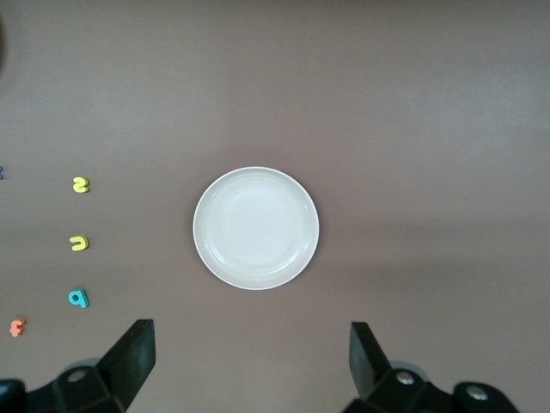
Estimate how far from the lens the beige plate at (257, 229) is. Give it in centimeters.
54.3
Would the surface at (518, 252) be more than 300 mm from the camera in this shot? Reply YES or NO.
YES.
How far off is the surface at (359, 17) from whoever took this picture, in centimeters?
49.7
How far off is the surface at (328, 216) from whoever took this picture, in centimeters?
54.3
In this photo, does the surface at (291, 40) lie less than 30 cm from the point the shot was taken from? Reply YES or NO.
NO.
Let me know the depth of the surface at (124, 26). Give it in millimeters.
503
